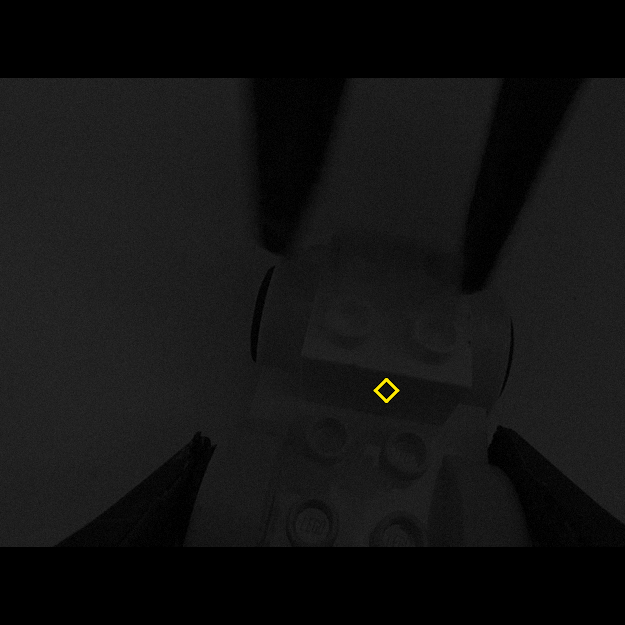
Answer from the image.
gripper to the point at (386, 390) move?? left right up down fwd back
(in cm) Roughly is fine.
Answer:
right by 1 centimeter / up by 2 centimeters / back by 0 centimeters
